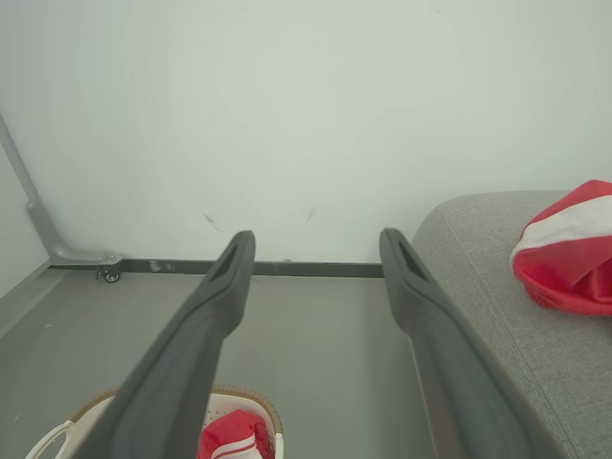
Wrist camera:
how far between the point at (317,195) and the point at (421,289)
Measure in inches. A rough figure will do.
27
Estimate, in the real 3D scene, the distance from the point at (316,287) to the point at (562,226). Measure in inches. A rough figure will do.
26
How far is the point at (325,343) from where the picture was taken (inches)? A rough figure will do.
28
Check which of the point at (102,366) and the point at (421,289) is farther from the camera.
point at (102,366)
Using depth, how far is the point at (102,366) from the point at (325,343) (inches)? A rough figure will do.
20
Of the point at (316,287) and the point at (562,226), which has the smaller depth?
point at (562,226)
